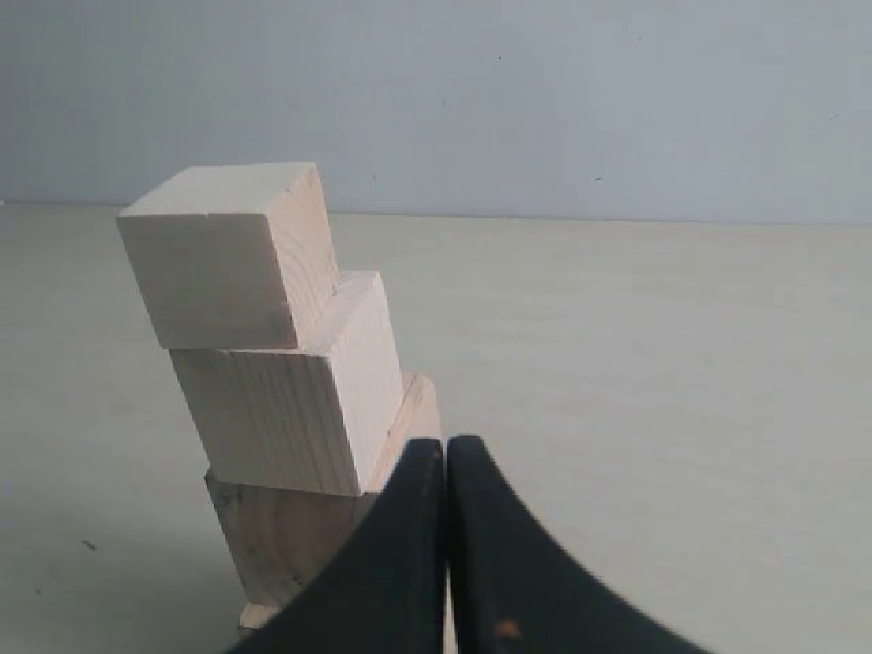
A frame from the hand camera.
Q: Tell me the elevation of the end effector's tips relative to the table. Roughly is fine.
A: Approx. 20 cm
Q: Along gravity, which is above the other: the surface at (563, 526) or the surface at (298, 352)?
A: The surface at (298, 352)
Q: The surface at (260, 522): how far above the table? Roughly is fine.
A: Approx. 13 cm
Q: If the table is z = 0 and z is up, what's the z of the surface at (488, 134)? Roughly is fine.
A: Approx. 9 cm
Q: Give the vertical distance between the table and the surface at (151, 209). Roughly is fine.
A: Approx. 23 cm
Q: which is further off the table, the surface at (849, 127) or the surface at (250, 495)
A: The surface at (250, 495)
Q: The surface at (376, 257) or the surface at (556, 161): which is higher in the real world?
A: The surface at (556, 161)
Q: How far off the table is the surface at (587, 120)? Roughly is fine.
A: Approx. 10 cm
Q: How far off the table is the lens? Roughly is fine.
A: Approx. 29 cm
